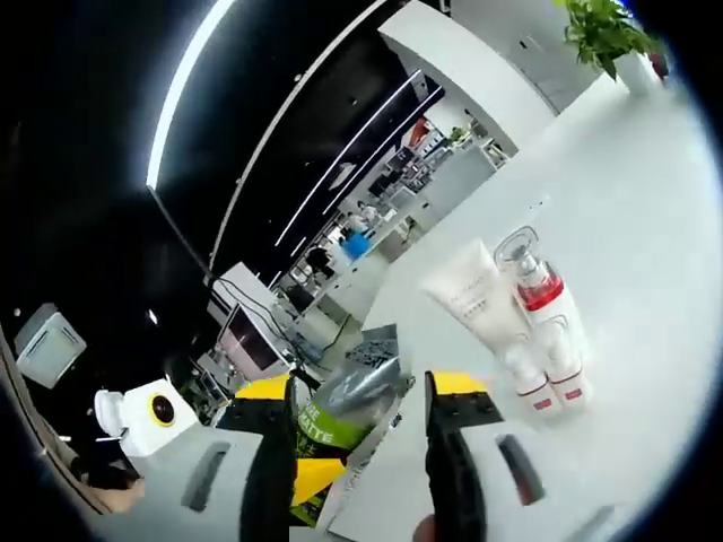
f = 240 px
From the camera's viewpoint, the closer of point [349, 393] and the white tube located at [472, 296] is point [349, 393].
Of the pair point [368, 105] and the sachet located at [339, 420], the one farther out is point [368, 105].
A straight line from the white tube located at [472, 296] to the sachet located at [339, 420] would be 12.8 cm long.
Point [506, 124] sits 177.6 cm from the camera.
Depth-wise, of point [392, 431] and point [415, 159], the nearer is point [392, 431].
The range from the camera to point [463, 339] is 36.0 cm.
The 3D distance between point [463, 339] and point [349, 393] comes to 31.3 cm.
